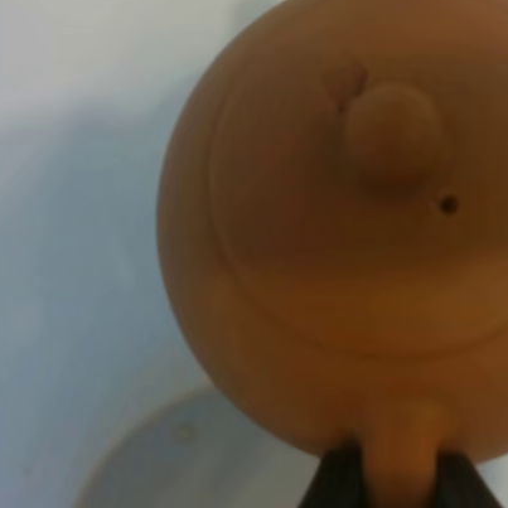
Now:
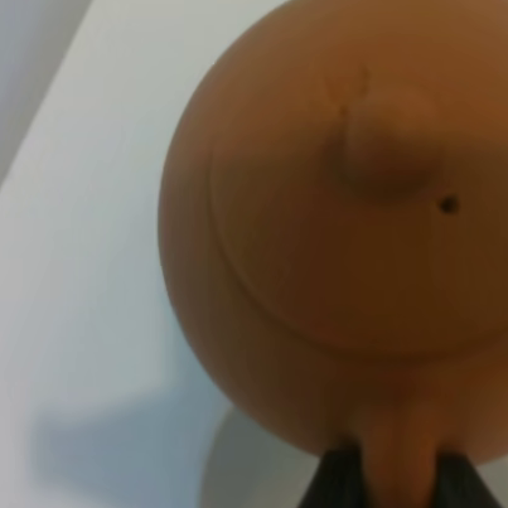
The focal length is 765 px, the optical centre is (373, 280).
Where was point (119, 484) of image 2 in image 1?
out of view
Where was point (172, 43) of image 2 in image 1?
out of view
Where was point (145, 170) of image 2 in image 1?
out of view
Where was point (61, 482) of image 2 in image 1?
out of view
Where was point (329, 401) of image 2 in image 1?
moved
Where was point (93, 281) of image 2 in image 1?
out of view
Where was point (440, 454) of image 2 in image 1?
on the gripper
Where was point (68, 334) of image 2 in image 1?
out of view
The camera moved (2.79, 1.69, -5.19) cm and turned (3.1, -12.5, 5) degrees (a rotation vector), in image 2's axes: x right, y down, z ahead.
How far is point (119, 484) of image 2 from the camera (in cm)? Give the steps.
Match in image 1: out of view, so can't triangulate
Depth by eye ≈ 27.9 cm
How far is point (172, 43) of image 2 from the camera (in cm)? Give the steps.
Match in image 1: out of view, so can't triangulate
Depth by eye ≈ 30.3 cm
